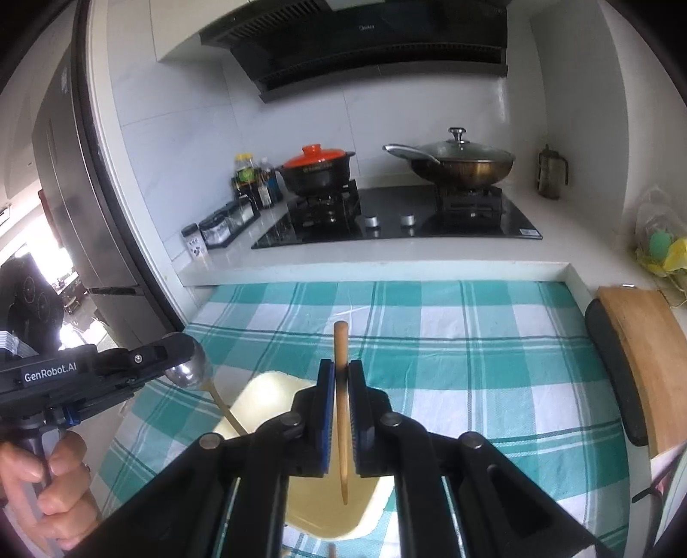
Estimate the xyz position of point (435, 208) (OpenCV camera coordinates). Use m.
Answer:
(0.269, -0.249, 0.678)

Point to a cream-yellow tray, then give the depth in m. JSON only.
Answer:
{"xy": [265, 399], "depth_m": 0.254}

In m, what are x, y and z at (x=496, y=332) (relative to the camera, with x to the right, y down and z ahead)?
(0.264, 0.059, 0.385)

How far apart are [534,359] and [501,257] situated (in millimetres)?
219

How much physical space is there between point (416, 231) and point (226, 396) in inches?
20.72

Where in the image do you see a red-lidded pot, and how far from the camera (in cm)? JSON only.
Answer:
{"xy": [320, 168], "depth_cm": 66.5}

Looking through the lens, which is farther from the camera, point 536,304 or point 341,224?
point 341,224

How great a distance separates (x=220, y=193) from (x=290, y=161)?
35.5 cm

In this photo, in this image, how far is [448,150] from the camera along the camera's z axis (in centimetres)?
55.3

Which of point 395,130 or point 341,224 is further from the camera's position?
point 395,130

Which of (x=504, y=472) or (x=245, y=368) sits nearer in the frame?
(x=504, y=472)

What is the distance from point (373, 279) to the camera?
1.792ft

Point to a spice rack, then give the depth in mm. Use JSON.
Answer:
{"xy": [223, 227], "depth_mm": 778}

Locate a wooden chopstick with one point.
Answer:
(342, 429)

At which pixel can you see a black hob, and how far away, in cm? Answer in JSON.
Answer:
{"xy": [407, 223], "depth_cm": 60.0}

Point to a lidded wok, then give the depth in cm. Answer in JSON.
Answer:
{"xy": [464, 162], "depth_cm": 49.9}

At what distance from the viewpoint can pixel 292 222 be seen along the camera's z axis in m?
0.77

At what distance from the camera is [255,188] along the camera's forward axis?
3.138ft

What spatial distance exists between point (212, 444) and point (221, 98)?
1.21 metres

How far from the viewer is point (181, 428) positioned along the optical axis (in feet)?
1.15

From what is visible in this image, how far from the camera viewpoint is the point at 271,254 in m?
0.65

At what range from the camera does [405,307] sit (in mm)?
480

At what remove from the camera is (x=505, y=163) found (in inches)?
19.65
